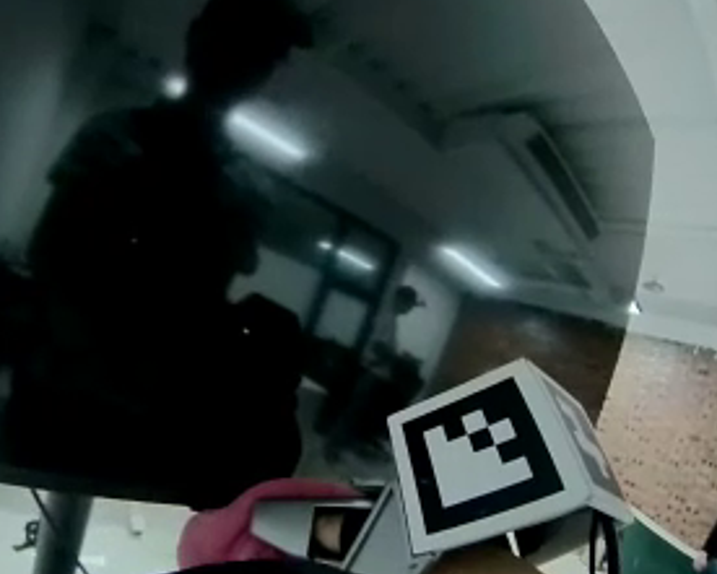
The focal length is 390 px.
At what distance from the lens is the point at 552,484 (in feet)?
0.393

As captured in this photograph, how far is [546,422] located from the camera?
0.136 metres

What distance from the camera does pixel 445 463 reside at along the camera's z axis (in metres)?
0.143

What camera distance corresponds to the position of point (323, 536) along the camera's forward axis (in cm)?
17.2

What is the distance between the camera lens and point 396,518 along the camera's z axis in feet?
0.465

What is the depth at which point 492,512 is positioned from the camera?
0.123 meters

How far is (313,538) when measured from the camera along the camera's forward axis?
0.174 meters

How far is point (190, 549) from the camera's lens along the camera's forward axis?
7.98 inches

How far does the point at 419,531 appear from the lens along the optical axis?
13.2 cm
